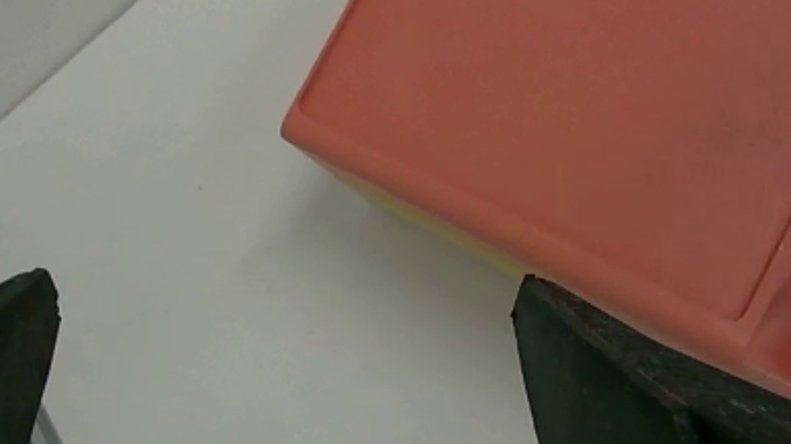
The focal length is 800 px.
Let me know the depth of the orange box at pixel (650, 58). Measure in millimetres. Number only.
306
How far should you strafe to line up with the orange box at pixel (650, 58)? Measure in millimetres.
right by 135
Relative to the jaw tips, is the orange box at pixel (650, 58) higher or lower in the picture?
higher
